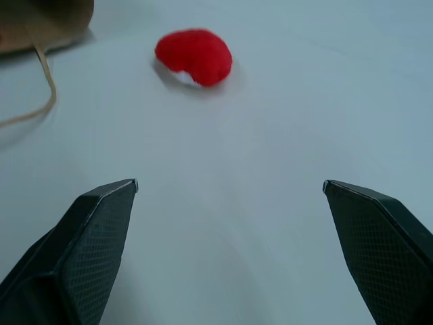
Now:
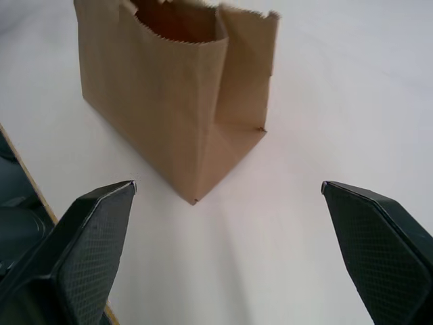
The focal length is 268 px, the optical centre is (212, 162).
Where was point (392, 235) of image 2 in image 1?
on the gripper
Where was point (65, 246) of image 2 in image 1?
on the gripper
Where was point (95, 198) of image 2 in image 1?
on the gripper
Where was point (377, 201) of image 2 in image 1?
on the gripper
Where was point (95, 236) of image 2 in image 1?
on the gripper
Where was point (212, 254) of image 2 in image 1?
hidden
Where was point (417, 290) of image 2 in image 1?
on the gripper
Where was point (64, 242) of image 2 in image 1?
on the gripper
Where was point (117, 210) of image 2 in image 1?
on the gripper
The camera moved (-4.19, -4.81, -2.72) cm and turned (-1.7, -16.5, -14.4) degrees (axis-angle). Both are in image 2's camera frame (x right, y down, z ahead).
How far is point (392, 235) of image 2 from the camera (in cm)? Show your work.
Match in image 1: it moves with the camera, so can't triangulate
Depth by eye ~ 6.3 cm
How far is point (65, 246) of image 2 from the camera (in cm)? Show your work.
Match in image 1: it moves with the camera, so can't triangulate
Depth by eye ~ 5.8 cm
